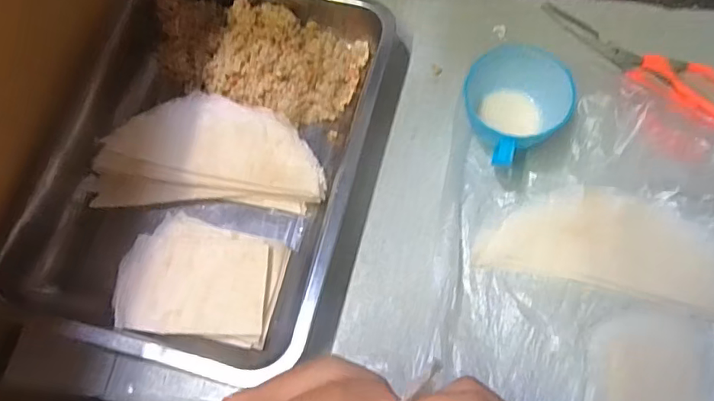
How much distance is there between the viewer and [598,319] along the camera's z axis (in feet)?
1.346

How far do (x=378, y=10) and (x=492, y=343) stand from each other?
30.0 centimetres

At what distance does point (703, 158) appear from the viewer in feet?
1.282

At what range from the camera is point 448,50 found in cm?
50.5

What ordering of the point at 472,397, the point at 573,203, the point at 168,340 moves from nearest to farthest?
the point at 472,397 → the point at 168,340 → the point at 573,203

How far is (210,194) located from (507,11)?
33.7 centimetres

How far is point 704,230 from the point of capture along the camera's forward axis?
16.56 inches

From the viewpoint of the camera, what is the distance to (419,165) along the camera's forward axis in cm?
47.0

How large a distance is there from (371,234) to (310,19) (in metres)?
0.221

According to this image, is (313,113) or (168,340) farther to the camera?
(313,113)

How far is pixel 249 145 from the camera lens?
45.2cm

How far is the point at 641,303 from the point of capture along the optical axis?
0.413m

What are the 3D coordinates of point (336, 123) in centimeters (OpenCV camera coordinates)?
(-1.9, -7.1, 48.4)

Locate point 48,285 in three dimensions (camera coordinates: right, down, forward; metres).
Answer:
(-0.255, 0.070, 0.432)

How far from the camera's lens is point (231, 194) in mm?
451

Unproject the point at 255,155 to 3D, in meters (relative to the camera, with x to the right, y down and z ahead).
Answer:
(-0.087, -0.038, 0.449)

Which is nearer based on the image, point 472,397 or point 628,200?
point 472,397

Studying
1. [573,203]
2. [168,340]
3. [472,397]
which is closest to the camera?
[472,397]

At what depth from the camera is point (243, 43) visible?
474 millimetres

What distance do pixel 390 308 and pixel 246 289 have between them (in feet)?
0.384

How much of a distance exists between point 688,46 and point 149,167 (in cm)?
51.2

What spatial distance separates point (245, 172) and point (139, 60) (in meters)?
0.168
